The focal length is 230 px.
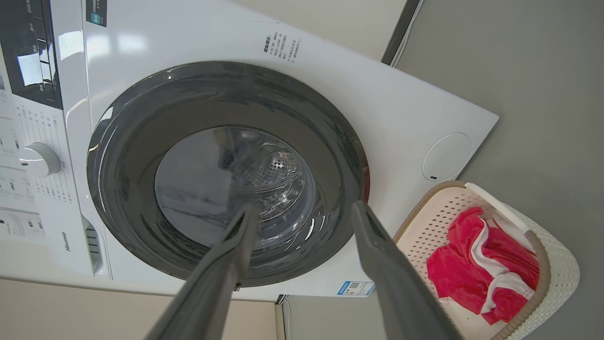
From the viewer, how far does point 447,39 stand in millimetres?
738

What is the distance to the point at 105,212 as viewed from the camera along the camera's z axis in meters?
0.433

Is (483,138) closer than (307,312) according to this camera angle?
Yes

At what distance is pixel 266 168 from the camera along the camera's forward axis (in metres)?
0.510

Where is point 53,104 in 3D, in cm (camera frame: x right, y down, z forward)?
(-43.4, -14.6, 38.4)

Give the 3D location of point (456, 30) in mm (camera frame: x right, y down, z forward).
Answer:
(488, -496, 709)

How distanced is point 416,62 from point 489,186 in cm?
59.1

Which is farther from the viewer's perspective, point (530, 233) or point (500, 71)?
point (500, 71)

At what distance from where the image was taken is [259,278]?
0.614 meters

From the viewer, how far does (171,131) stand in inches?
14.99

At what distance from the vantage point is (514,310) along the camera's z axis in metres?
0.323

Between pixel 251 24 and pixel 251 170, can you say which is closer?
pixel 251 24

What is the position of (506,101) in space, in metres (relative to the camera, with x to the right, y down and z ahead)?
(0.476, -0.202, 0.522)

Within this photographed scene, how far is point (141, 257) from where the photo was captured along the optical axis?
502mm

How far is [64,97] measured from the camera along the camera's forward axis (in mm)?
378

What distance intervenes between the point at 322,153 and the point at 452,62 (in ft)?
1.980

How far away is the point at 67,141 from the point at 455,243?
2.543ft

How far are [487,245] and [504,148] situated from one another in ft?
0.850

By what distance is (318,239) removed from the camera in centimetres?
55.3

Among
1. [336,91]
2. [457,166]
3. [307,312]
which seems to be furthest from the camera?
[307,312]

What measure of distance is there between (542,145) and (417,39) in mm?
677

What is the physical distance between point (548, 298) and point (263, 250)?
20.61 inches

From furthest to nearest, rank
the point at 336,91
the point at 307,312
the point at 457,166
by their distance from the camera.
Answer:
the point at 307,312 → the point at 457,166 → the point at 336,91
